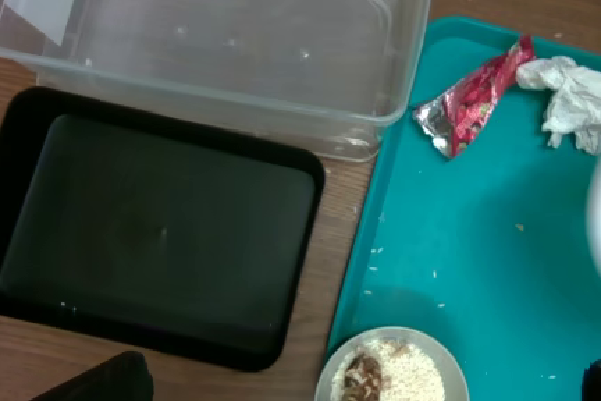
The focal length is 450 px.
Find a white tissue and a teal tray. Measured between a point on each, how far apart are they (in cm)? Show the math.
White tissue: at (585, 110), depth ~ 40.1 cm
Teal tray: at (493, 286), depth ~ 40.9 cm
Difference across the image ~ 17.7 cm
Depth difference = 40.9 - 40.1 = 0.8 cm
Distance = sqrt(difference across the image**2 + depth difference**2) = sqrt(17.7**2 + 0.8**2) = 17.7 cm
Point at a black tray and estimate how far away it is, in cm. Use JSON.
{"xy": [134, 240], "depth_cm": 39.4}
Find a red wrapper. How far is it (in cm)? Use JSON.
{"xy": [452, 117], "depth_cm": 40.3}
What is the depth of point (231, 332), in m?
0.389
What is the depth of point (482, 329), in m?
0.403
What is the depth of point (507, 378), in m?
0.398
